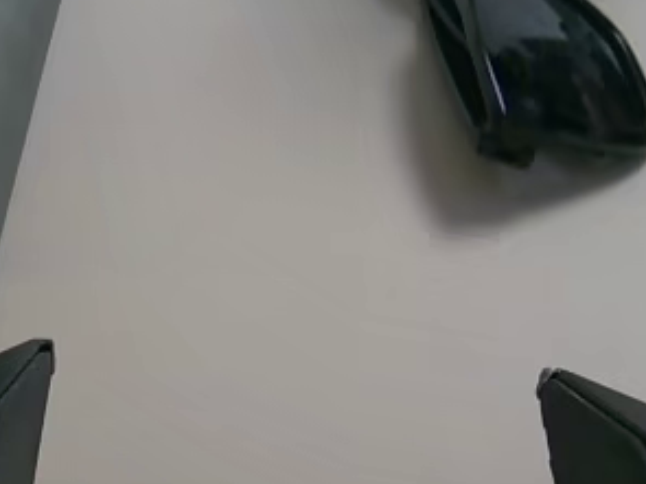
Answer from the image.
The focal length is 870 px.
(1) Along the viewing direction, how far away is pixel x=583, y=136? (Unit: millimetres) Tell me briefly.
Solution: Pixel x=583, y=136 sits 203 millimetres from the camera.
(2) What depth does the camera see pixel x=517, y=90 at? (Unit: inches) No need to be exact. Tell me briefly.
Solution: From where the picture was taken, pixel x=517, y=90 is about 8 inches away.
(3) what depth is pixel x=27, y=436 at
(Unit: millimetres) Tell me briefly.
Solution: Pixel x=27, y=436 lies at roughly 107 millimetres from the camera.
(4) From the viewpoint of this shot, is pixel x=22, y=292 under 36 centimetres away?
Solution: yes
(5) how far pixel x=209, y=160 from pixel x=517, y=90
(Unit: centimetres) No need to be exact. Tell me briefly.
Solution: A string stretched from pixel x=209, y=160 to pixel x=517, y=90 would measure 7 centimetres.
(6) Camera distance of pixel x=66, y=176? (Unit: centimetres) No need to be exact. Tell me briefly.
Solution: In this image, the depth of pixel x=66, y=176 is roughly 19 centimetres.
